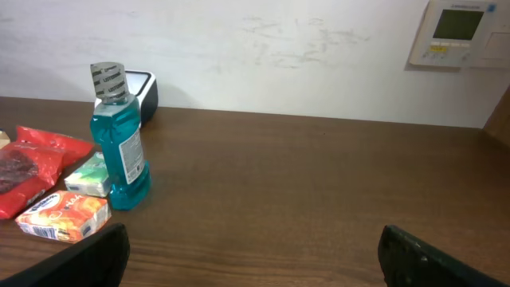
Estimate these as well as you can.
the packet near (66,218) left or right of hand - Left
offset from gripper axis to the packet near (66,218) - Left: 19.8 cm / down: 11.4 cm
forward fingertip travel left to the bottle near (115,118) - 18.5 cm
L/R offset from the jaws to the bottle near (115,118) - Left: 14.5 cm
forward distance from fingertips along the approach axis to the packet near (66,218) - 14.0 cm
